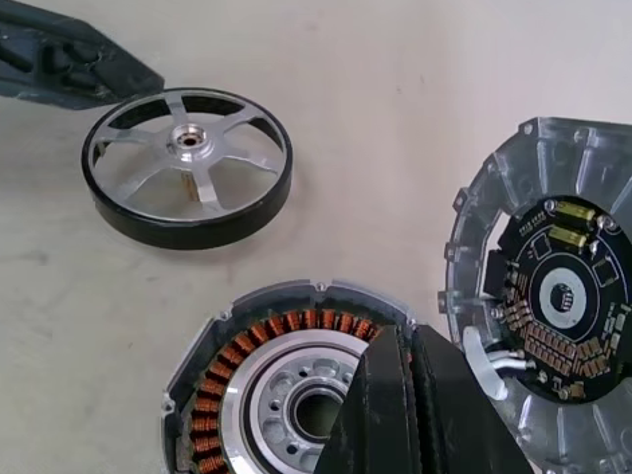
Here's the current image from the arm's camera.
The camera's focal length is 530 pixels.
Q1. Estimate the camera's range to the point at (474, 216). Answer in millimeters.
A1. 156

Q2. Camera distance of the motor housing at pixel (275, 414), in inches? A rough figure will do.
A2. 6

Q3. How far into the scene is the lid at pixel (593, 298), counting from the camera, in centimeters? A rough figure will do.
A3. 12

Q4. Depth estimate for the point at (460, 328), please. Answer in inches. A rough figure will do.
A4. 6

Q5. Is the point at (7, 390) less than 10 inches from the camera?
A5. Yes.

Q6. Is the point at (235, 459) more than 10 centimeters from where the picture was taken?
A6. Yes.

